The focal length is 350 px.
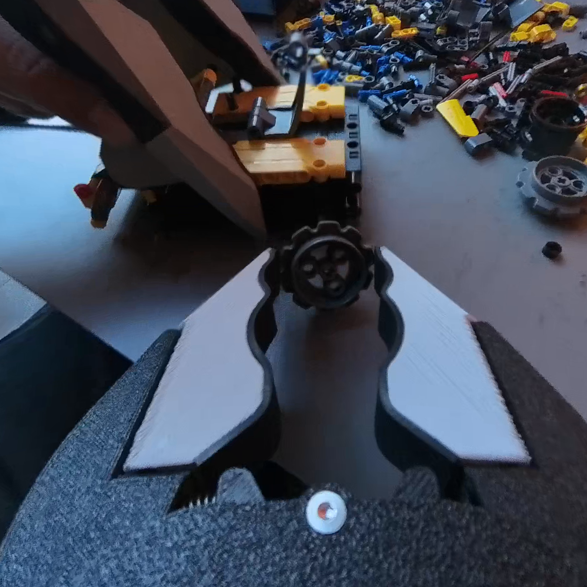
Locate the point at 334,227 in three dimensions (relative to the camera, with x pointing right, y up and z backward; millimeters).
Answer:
(17, 26, -134)

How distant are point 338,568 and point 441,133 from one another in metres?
0.232

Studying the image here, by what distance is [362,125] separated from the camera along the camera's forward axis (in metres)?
0.225

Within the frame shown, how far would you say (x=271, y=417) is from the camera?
73 millimetres

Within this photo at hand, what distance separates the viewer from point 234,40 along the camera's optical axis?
176 millimetres

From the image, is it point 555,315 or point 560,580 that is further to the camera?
point 555,315

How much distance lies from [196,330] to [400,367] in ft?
0.174

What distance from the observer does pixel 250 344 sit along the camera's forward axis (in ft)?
0.293

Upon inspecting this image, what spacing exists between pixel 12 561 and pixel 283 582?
3.9cm

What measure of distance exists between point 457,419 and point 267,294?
2.44 inches

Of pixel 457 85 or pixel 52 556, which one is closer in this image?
pixel 52 556

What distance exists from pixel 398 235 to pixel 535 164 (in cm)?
8.0

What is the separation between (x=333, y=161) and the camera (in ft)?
0.514

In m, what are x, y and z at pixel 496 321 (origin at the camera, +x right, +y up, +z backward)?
(0.089, -0.012, -0.144)

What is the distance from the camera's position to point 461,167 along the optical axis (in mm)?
193

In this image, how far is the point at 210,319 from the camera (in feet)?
0.325

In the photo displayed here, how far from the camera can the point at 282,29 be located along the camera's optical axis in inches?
11.94

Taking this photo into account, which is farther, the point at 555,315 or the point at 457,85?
the point at 457,85

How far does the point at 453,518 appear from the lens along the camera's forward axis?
0.162 ft

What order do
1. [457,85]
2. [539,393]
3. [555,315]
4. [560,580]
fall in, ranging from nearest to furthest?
[560,580] < [539,393] < [555,315] < [457,85]

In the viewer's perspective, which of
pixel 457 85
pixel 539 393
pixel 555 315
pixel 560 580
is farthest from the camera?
pixel 457 85

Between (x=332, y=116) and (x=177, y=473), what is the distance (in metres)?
0.174

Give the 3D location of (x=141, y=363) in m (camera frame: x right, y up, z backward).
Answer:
(-0.035, -0.016, -0.086)
